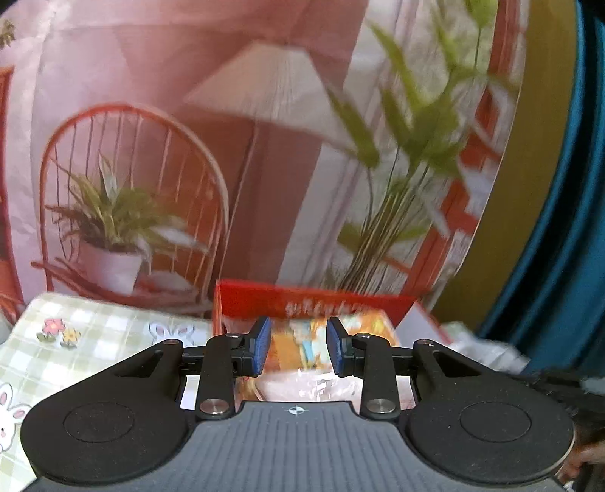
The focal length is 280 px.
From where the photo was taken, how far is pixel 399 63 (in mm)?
353

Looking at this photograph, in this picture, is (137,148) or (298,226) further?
(298,226)

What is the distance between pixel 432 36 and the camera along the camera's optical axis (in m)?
0.33

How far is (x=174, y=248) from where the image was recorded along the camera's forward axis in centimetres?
44.4

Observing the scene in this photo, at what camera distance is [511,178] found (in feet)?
1.59

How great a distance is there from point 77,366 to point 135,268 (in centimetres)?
21.8

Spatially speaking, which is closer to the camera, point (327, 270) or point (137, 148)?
point (137, 148)

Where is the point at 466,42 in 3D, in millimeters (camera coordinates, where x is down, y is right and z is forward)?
(-382, 302, 331)

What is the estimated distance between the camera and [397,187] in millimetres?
468

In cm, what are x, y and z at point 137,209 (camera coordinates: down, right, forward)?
(-7.4, -26.0, 40.1)

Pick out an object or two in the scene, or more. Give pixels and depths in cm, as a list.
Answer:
- box [265,299]: 34.3 cm

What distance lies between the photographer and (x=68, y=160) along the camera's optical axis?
0.35 meters

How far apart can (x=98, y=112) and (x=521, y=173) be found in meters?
0.84

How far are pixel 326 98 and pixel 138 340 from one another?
44.3 centimetres

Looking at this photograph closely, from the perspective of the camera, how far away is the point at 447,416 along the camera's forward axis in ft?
0.17

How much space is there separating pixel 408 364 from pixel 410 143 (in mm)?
434

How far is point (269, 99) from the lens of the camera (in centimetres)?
36.0

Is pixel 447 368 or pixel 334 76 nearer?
pixel 447 368
